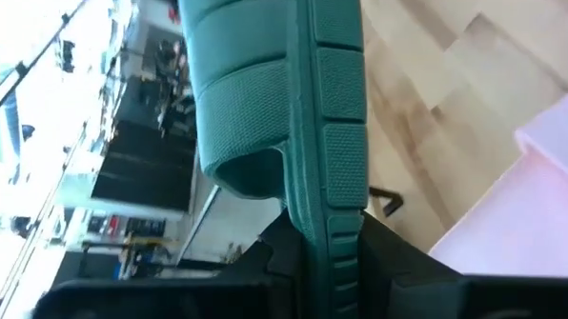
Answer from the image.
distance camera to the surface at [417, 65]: 338 mm
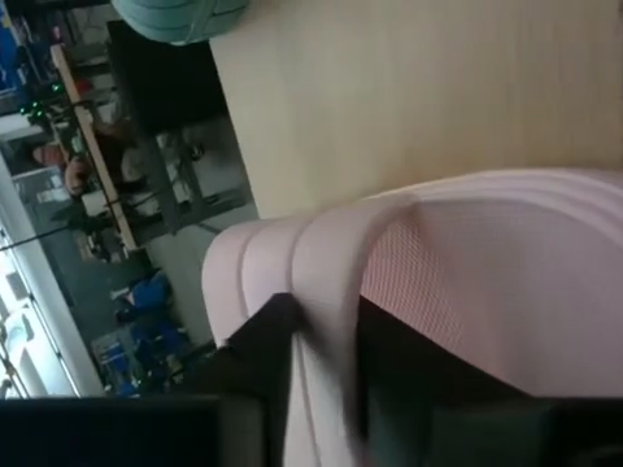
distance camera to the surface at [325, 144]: 175 mm
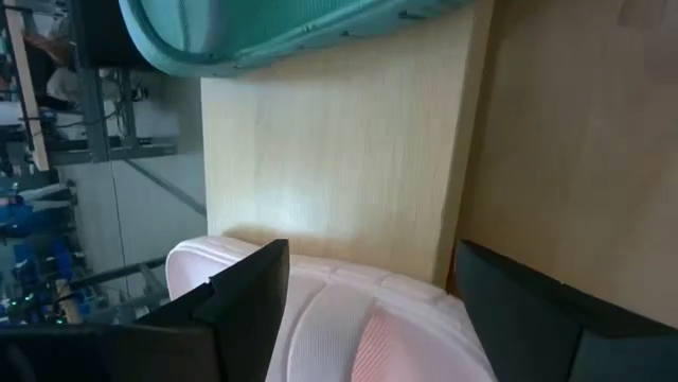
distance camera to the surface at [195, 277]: 234 mm
